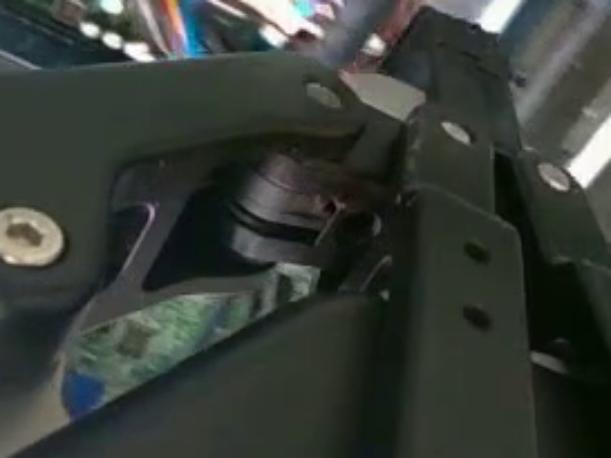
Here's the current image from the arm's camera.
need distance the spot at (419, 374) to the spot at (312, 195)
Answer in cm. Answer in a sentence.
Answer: They're about 4.1 cm apart.
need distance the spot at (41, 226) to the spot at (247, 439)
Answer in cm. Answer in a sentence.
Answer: They're about 2.4 cm apart.
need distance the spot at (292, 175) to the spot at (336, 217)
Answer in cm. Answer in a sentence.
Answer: They're about 0.8 cm apart.
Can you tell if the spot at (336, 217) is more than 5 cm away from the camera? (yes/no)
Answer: Yes.
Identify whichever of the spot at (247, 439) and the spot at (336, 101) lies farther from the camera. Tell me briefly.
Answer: The spot at (336, 101), by depth.
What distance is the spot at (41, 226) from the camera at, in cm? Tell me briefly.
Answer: Somewhere near 7.6 cm.
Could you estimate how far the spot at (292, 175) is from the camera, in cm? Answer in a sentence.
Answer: That's 10.9 cm.
